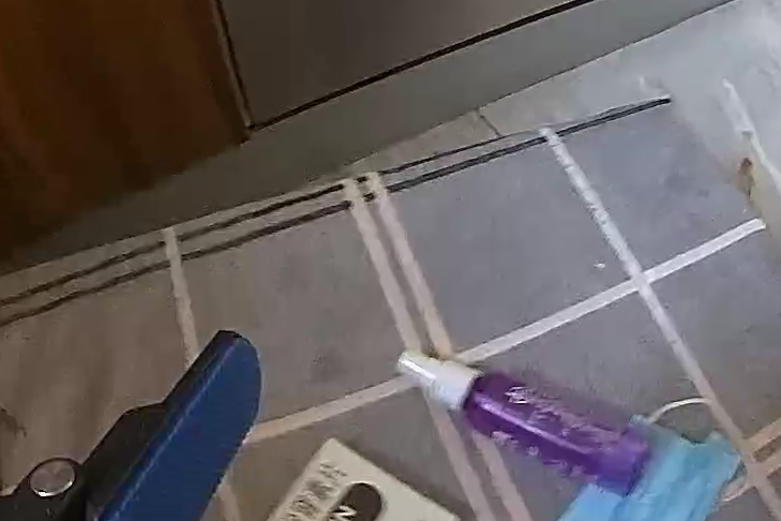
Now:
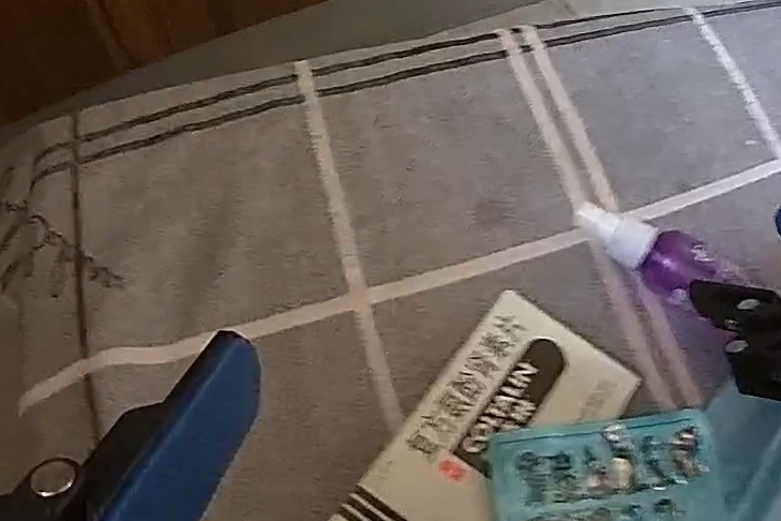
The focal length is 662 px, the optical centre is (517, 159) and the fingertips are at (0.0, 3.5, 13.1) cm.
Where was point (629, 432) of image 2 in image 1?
out of view
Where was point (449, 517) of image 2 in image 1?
out of view
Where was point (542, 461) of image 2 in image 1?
out of view
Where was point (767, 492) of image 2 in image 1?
out of view
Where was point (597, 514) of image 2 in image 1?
out of view
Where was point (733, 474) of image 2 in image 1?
out of view
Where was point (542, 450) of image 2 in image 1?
out of view
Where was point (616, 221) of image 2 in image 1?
[437, 367]
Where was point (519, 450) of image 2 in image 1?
out of view
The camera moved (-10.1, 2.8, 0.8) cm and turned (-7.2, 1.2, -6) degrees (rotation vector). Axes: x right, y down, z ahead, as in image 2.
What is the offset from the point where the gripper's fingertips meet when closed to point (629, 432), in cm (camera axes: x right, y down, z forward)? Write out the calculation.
Same point in image 1: out of view, so can't triangulate
Estimated depth ≈ 25.4 cm
Right of the camera ≈ 4.6 cm
Down from the camera ≈ 11.2 cm
From the fingertips = (right, down, depth) − fingertips = (4.6, 11.2, 25.4) − (0.0, 3.5, 13.1) = (4.6, 7.7, 12.3) cm
Between the fingers? no
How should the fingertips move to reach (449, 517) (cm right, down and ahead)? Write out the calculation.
Same point in image 1: out of view, so can't triangulate
Estimated depth ≈ 22.8 cm
Right of the camera ≈ -2.6 cm
Down from the camera ≈ 13.8 cm
From the fingertips = (right, down, depth) − fingertips = (-2.6, 13.8, 22.8) − (0.0, 3.5, 13.1) = (-2.6, 10.3, 9.7) cm
Between the fingers? no
